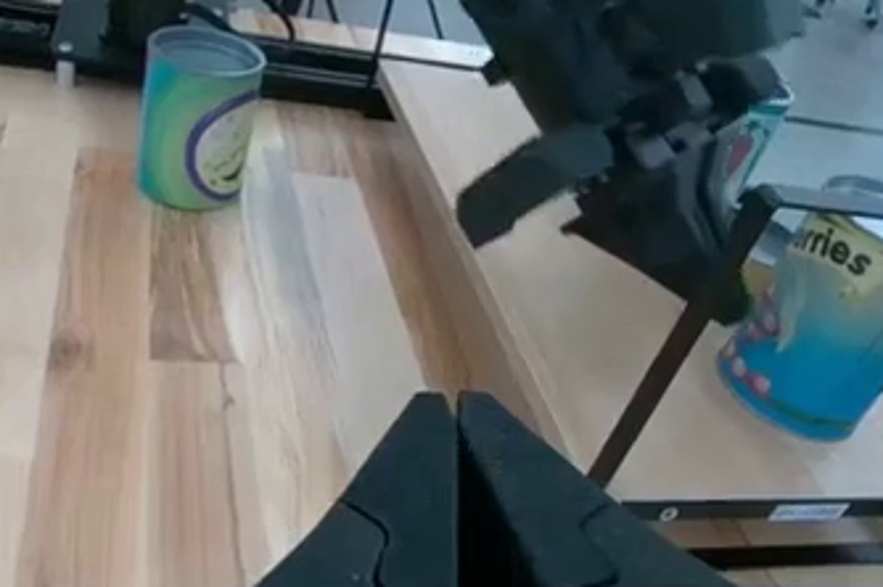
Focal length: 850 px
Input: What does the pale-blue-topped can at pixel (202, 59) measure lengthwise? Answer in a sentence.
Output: The longest measurement of the pale-blue-topped can at pixel (202, 59) is around 10.2 cm.
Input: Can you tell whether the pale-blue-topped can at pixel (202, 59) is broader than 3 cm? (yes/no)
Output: Yes.
